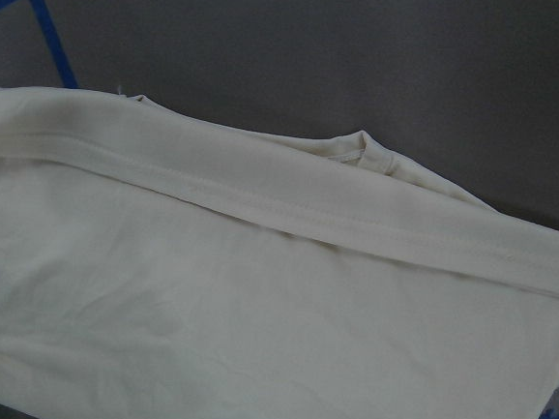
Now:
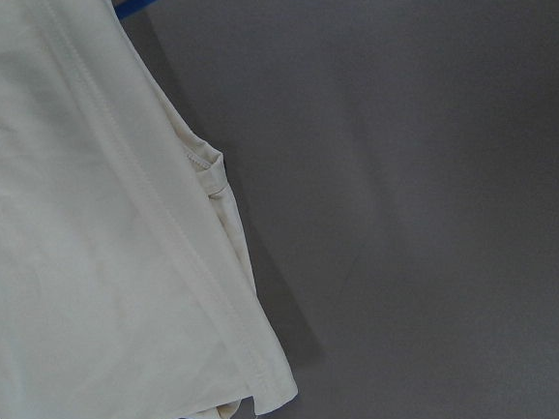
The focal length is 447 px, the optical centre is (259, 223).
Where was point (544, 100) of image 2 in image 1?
out of view
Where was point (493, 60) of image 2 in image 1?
out of view
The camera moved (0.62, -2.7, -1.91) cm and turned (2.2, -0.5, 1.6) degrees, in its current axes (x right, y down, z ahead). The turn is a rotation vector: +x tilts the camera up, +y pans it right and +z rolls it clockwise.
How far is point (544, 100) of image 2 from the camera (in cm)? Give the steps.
In image 1: out of view, so can't triangulate
Depth ≈ 27.5 cm
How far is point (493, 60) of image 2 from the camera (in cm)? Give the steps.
In image 1: out of view, so can't triangulate
Depth ≈ 27.8 cm
